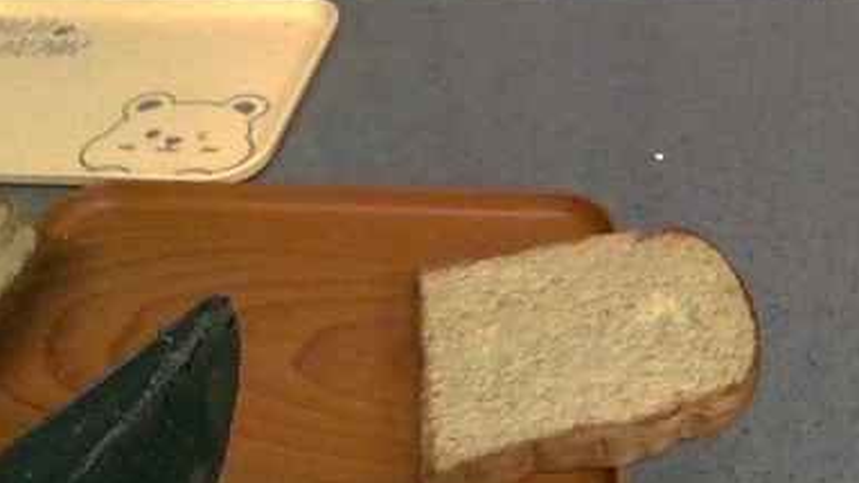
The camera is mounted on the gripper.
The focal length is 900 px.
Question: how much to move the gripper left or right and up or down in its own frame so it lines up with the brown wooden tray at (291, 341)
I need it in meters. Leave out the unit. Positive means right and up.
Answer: (-0.124, -0.229)

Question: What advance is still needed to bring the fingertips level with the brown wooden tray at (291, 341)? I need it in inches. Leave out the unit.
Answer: 9.3

